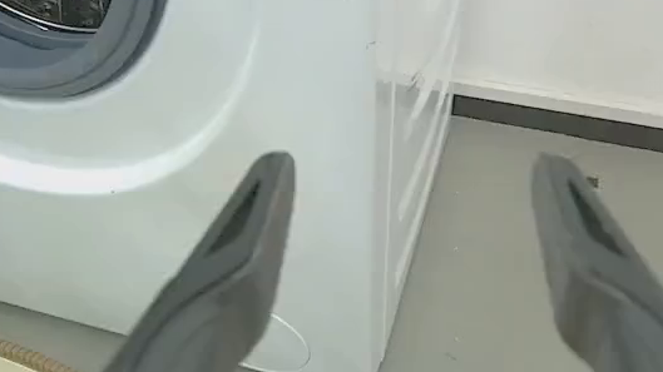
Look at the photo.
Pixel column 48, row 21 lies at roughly 22.3 inches from the camera.
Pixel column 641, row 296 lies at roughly 3.1 inches from the camera.
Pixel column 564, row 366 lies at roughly 25.9 inches from the camera.
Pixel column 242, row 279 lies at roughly 3.5 inches from the camera.
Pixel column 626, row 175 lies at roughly 34.0 inches from the camera.
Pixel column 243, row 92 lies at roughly 15.6 inches from the camera.
